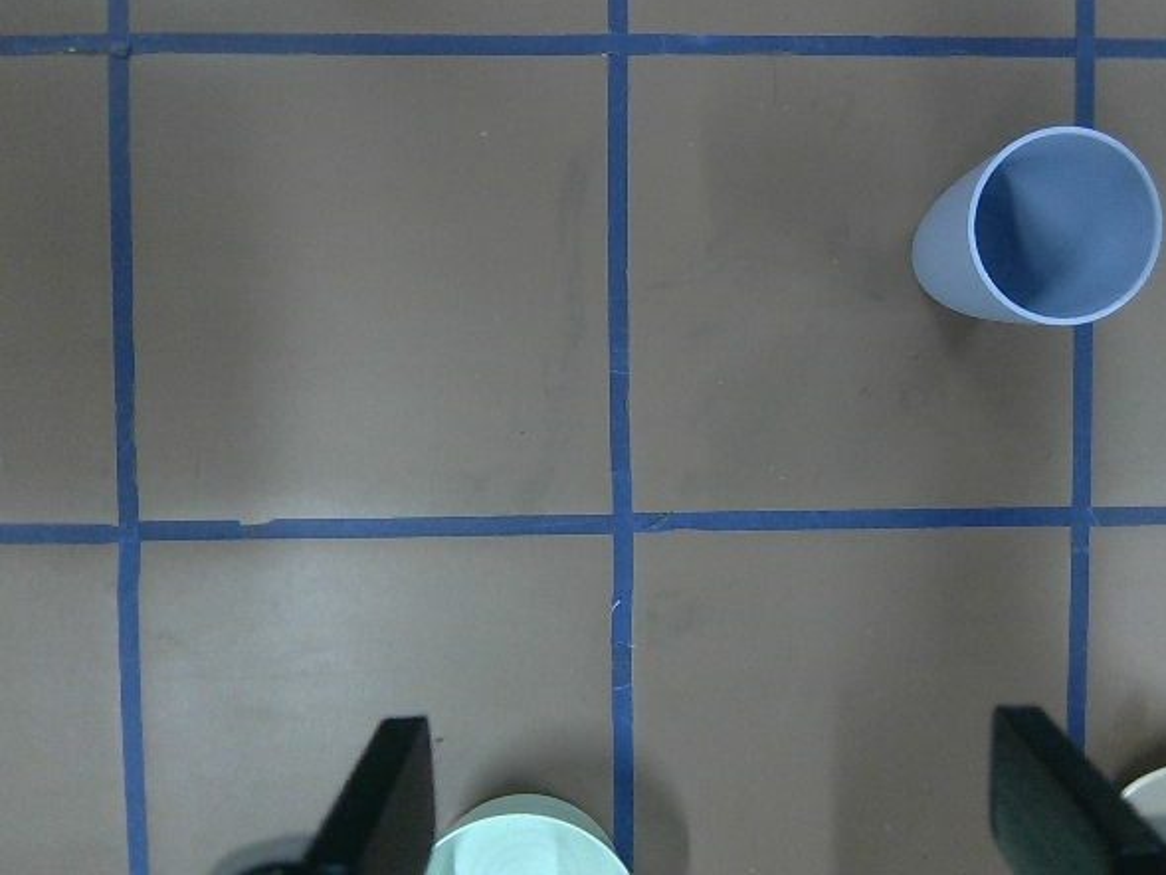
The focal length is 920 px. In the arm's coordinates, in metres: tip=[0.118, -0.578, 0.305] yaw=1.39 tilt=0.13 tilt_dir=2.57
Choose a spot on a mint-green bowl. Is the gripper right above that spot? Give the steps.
Mint-green bowl: at (519, 840)
Going straight down, the gripper lands at: (637, 529)
Offset right in the picture ≈ -0.063 m
Offset up in the picture ≈ -0.155 m
Picture right, in the arm's axes = (cos(yaw), sin(yaw)) = (cos(1.39), sin(1.39)) = (0.180, 0.984)
Picture up, in the arm's axes = (-sin(yaw), cos(yaw)) = (-0.984, 0.180)
Move = offset right × picture right + offset up × picture up = -0.063 × (0.180, 0.984) + (-0.155) × (-0.984, 0.180) = (0.141, -0.090) m
Target = tip + move = (0.118, -0.578) + (0.141, -0.090) = (0.259, -0.668) m
Distance to move = √(0.141² + (-0.090)²) = 0.167 m
Lined up (within 0.02 m)? 0.167 ≥ 0.02, so no
